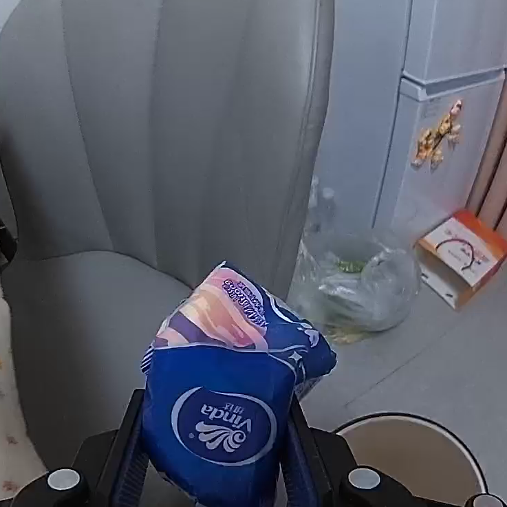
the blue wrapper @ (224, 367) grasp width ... 1.6 inches
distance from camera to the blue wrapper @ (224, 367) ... 4.2 inches
